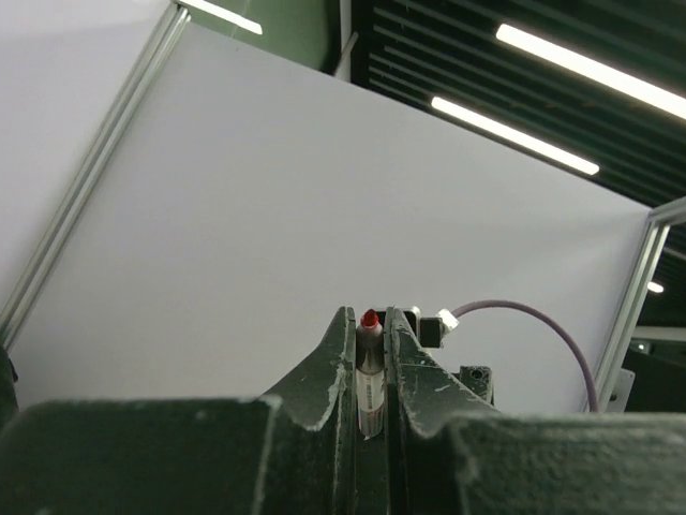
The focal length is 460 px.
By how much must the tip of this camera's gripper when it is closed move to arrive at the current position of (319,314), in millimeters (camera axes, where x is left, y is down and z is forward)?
(50, 86, 706)

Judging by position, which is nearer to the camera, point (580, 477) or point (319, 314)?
point (580, 477)

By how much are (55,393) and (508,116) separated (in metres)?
2.880

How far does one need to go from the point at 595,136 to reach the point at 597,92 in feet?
1.415

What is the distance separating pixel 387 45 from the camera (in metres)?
2.749

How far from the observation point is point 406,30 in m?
2.554

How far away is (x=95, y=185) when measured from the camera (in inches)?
35.48

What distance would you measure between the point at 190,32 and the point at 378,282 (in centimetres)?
62.3

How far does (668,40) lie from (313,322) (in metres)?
2.057

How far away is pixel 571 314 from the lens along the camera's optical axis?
837mm

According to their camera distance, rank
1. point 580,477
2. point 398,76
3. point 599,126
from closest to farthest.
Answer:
point 580,477 < point 599,126 < point 398,76

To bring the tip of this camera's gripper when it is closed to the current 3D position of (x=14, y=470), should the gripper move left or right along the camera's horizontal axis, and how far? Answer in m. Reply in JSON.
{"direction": "left", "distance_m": 0.031}

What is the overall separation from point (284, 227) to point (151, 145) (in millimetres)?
305

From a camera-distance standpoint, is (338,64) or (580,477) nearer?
(580,477)

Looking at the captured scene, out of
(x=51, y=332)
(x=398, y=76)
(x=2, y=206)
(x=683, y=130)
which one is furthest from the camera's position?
(x=398, y=76)

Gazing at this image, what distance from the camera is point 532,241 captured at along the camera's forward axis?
0.858 m

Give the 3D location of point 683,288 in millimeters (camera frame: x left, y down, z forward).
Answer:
(-3035, 272, 3909)

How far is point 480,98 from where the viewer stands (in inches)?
113.49

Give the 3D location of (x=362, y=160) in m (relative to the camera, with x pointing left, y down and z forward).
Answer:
(-0.040, -0.186, 0.891)

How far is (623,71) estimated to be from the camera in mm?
2104

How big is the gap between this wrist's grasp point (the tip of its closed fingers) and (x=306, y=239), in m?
0.731

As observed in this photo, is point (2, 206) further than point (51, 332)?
No

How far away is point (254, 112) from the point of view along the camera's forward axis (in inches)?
35.84

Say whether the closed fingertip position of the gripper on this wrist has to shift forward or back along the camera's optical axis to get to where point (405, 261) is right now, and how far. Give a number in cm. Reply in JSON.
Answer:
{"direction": "forward", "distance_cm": 71.3}

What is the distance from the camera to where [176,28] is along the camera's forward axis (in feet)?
3.007

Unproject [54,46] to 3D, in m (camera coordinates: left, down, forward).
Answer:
(0.439, -0.322, 0.727)

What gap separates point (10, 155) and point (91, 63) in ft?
0.665
